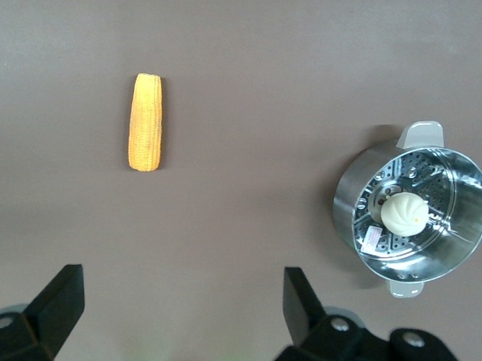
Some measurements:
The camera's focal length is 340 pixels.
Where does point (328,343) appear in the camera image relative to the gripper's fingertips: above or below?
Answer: Below.
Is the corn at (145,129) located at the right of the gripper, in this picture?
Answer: No.
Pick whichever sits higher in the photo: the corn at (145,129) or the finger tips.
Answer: The corn at (145,129).
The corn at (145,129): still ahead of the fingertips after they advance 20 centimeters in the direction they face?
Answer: Yes.
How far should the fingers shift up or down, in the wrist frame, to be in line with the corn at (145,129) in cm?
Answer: 5.0 centimeters up.
